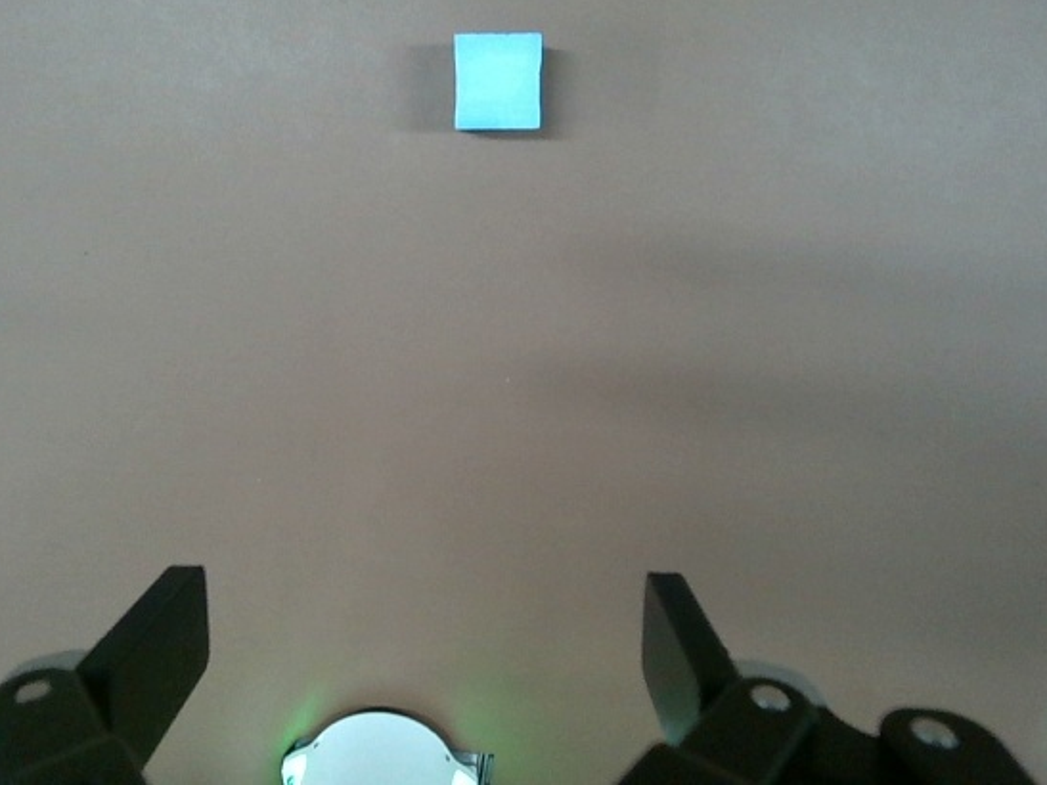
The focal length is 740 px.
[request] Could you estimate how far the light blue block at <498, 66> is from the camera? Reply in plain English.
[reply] The distance between the lens and the light blue block at <498, 66> is 49.3 cm.
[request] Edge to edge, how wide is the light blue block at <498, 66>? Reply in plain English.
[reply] The breadth of the light blue block at <498, 66> is about 5.6 cm.
